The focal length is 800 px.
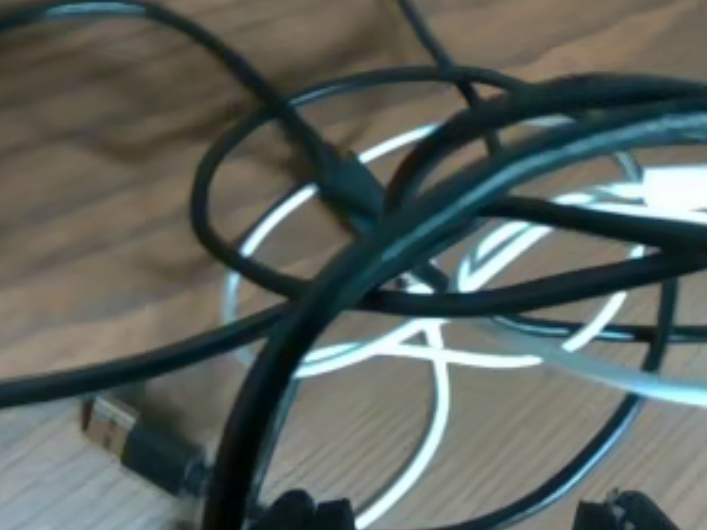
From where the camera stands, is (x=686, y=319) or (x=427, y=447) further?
(x=686, y=319)

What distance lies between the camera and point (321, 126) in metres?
0.252

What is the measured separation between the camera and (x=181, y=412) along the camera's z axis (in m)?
0.221

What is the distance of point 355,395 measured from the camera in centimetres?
24.6

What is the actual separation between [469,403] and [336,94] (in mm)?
109

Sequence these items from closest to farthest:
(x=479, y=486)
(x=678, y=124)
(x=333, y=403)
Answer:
(x=678, y=124), (x=333, y=403), (x=479, y=486)

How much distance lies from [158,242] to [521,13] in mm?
164

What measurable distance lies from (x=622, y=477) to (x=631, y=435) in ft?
0.054

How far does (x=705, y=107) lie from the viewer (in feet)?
0.267

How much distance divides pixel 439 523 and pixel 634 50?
0.211 meters

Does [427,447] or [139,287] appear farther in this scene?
[427,447]

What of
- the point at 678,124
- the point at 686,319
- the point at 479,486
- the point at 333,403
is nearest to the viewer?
the point at 678,124

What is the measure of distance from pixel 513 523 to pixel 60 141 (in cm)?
18.2

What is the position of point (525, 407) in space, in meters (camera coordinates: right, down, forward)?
(0.061, 0.050, 0.276)

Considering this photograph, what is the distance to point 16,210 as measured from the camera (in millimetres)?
209

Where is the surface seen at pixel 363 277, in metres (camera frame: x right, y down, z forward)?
(0.001, 0.001, 0.086)

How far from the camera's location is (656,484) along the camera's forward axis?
302 mm

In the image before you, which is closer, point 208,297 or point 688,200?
point 208,297

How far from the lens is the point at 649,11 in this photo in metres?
0.337

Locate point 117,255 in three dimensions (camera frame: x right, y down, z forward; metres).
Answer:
(-0.060, -0.003, 0.219)

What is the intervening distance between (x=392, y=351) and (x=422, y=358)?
1.2cm

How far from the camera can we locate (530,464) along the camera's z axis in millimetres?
274

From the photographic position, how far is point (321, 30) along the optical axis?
25.7 centimetres
